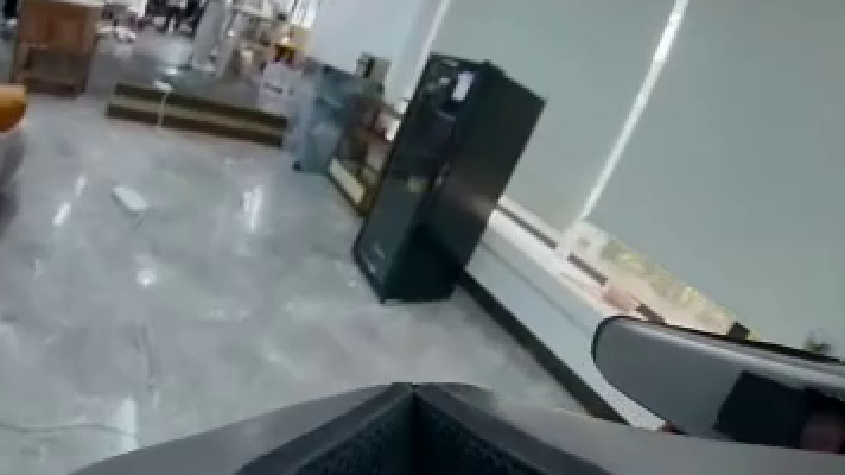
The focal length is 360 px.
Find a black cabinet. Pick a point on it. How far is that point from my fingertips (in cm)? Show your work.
Where the fingertips would meet: pixel (428, 374), depth ≈ 11.0 cm
Black cabinet: pixel (442, 174), depth ≈ 134.3 cm
Forward = object depth - fingertip depth = 134.3 - 11.0 = 123.3 cm
Right of the fingertips ≈ 13.8 cm
Down from the fingertips ≈ -18.7 cm
Distance = √(forward² + right² + down²) = √(123.3² + 13.8² + (-18.7)²) = 125.5 cm
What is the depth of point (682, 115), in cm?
127.0
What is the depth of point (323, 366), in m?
1.085
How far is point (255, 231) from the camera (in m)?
1.651
